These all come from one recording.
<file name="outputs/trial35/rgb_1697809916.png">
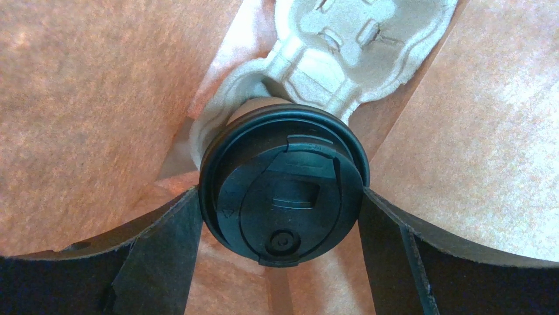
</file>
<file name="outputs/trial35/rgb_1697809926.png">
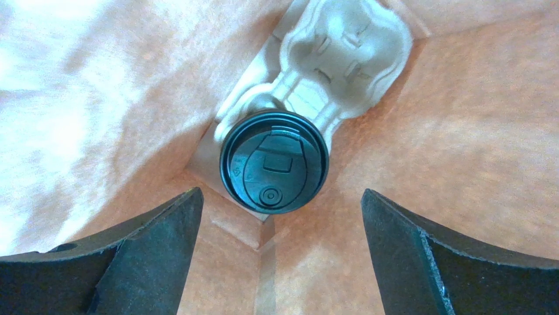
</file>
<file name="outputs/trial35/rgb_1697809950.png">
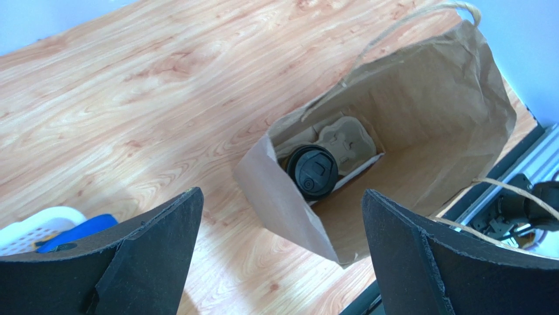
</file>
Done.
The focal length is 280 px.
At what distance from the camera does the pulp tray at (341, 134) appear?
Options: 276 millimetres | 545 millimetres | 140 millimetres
545 millimetres
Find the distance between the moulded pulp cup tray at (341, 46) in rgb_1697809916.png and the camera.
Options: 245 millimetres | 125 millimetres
245 millimetres
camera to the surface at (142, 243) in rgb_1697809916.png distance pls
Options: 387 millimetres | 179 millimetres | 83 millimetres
83 millimetres
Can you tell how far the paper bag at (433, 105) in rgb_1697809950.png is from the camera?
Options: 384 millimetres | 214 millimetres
384 millimetres
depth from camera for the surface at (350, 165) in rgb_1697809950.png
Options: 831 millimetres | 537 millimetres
537 millimetres
